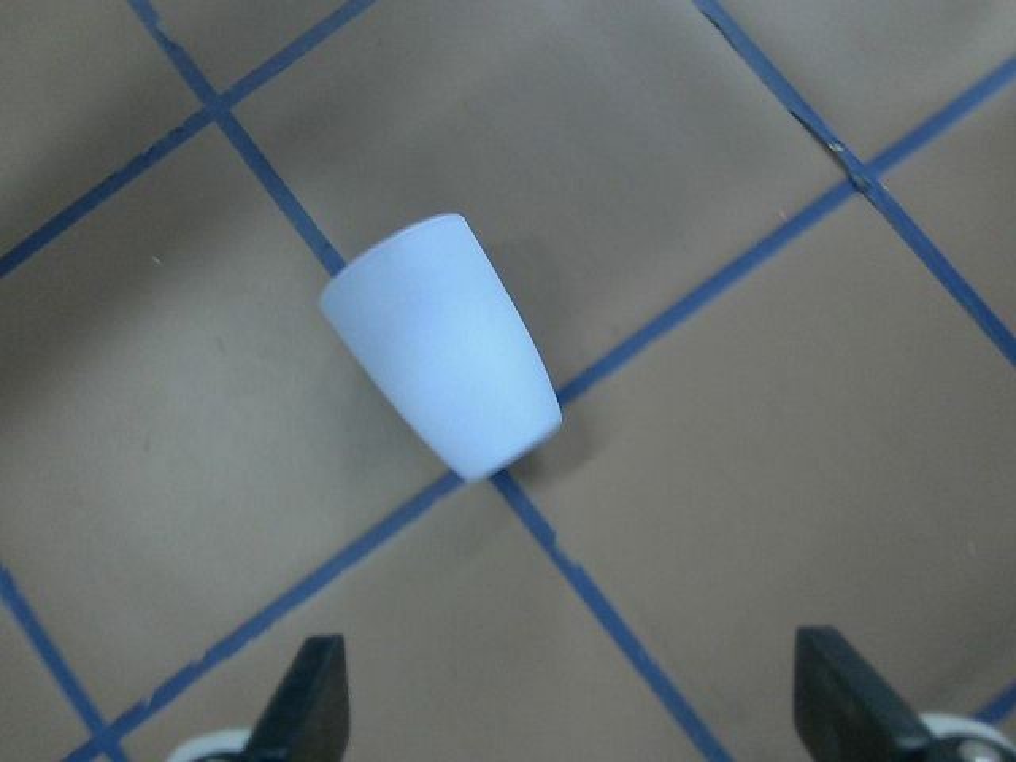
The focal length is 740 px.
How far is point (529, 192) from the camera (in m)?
0.384
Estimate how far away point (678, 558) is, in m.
0.362
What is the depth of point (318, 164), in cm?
39.2
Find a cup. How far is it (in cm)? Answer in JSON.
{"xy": [421, 308], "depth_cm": 30.5}
